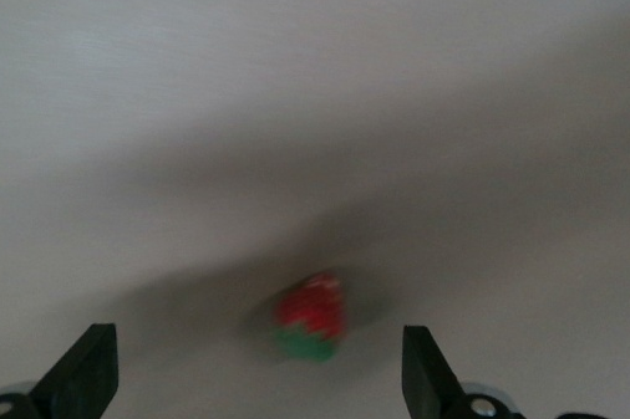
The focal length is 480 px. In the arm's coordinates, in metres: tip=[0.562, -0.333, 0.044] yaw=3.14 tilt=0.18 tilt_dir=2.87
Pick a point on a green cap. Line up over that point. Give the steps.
Green cap: at (311, 317)
Where the gripper would land: (249, 279)
Error right in the image ≈ 0.024 m
Error up in the image ≈ -0.012 m
Image right, in the arm's axes = (cos(yaw), sin(yaw)) = (cos(3.14), sin(3.14)) = (-1.000, 0.002)
Image up, in the arm's axes = (-sin(yaw), cos(yaw)) = (-0.002, -1.000)
Move = error right · image right + error up · image up = 0.024 · (-1.000, 0.002) + (-0.012) · (-0.002, -1.000) = (-0.024, 0.012) m
Goal = tip + move = (0.562, -0.333) + (-0.024, 0.012) = (0.538, -0.321) m
Distance to move = √((-0.024)² + 0.012²) = 0.027 m
Already lined up (within 0.02 m)? 0.027 ≥ 0.02, so no
